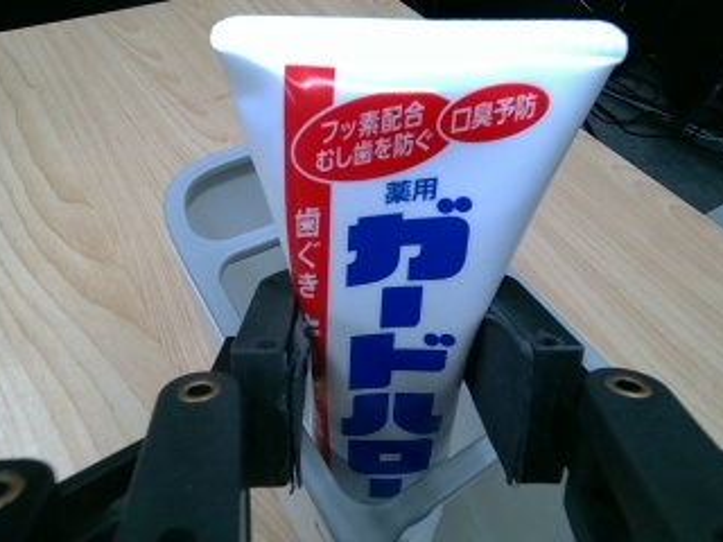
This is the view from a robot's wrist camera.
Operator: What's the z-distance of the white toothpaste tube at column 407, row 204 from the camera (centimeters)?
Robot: The white toothpaste tube at column 407, row 204 sits about 6.6 cm away.
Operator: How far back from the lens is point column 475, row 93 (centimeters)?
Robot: Somewhere near 5.8 cm.
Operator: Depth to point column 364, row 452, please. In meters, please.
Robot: It's roughly 0.091 m from the lens.
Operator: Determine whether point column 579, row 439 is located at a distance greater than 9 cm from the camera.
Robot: No.
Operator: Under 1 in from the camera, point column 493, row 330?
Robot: No.
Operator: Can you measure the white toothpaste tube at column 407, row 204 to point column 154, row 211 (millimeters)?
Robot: Straight line: 255 mm.
